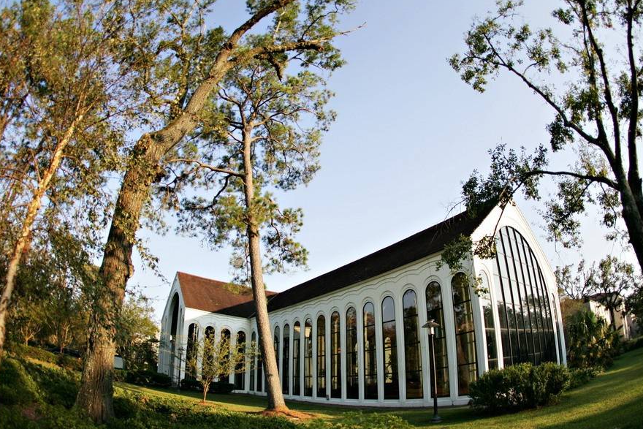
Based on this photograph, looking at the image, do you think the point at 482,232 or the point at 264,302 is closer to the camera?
the point at 264,302

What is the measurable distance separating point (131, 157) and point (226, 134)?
11.4 meters

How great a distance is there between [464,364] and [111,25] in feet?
61.3

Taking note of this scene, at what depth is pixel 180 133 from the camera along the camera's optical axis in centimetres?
1128

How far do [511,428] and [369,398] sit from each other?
13433 millimetres

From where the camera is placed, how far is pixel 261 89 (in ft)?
69.7

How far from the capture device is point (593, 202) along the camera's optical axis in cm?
1474

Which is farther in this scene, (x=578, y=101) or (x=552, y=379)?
(x=552, y=379)

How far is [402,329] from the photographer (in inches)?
943

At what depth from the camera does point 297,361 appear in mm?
33557

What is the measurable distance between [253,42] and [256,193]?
6.68 m

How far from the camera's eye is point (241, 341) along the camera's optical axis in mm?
41753

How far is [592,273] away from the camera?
1937 inches

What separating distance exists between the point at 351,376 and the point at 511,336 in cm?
1012

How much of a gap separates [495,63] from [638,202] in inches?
240

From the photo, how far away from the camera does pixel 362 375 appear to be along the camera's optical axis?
26207mm

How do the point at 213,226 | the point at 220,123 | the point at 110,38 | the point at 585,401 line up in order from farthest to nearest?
the point at 213,226 → the point at 220,123 → the point at 585,401 → the point at 110,38

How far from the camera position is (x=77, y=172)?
27.8 ft

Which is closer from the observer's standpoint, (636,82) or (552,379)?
(636,82)

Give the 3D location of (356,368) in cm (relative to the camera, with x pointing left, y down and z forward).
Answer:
(-211, 916, 2688)

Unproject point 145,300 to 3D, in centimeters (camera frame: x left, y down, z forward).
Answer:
(326, 160, 841)

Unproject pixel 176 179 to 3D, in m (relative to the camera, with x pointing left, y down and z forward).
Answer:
(5.79, -1.40, 18.07)

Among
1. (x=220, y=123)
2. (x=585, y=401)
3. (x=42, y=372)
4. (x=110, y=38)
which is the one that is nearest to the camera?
(x=110, y=38)
